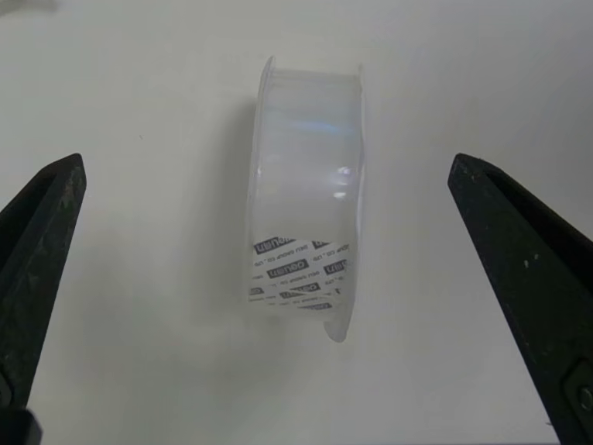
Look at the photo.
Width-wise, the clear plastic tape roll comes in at 34 mm.
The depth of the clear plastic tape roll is 154 mm.
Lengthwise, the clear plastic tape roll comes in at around 86 mm.
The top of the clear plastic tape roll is 106 mm above the table.
